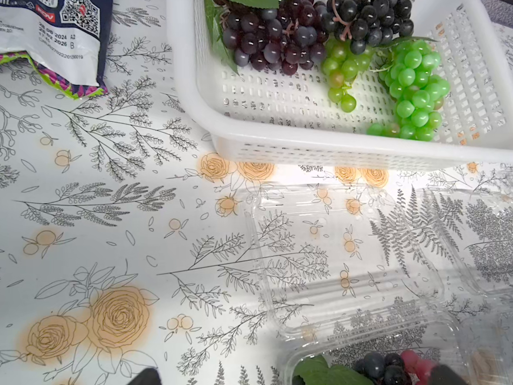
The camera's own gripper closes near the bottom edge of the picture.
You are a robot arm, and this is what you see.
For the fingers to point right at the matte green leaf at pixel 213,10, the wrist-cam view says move up.
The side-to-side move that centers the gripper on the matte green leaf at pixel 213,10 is 75 mm left.
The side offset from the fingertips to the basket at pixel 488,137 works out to 222 mm right.
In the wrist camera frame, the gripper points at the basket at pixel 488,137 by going up.
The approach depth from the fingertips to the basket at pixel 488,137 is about 268 mm.
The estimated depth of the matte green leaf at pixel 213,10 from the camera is 283 mm.
